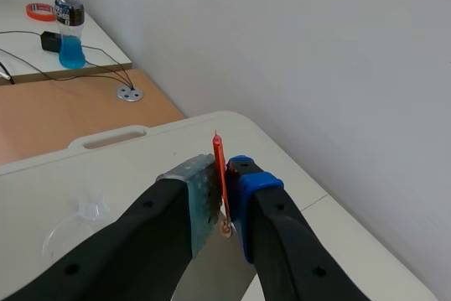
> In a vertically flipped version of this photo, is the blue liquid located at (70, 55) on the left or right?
left
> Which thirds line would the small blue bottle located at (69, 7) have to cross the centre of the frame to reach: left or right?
right
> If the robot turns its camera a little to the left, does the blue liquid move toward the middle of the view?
yes
